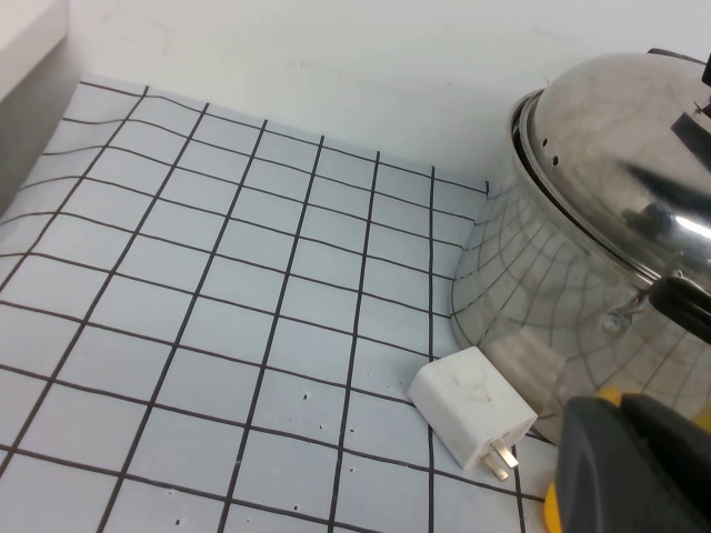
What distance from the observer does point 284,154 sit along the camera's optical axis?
2.027ft

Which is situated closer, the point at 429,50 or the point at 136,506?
the point at 136,506

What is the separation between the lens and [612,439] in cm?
9.3

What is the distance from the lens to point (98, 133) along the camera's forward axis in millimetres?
564

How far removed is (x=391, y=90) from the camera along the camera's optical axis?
0.598 meters

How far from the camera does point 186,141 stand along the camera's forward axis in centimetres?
58.9

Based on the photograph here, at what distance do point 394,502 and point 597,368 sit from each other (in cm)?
13.9

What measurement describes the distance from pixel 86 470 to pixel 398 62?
406mm

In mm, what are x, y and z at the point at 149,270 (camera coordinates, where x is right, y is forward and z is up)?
(-138, 462, 3)

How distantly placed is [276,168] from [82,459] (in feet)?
1.057

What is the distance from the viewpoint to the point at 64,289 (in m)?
0.430

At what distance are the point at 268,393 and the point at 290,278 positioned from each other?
0.111m

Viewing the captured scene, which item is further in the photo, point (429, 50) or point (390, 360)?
point (429, 50)

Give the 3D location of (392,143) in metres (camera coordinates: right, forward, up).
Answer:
(0.040, 0.640, 0.126)

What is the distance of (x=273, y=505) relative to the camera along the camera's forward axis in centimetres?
35.6

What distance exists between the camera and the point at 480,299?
459mm

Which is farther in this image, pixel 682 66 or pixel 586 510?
pixel 682 66

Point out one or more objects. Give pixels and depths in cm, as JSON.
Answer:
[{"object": "white charger", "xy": [472, 404], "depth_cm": 40.2}]
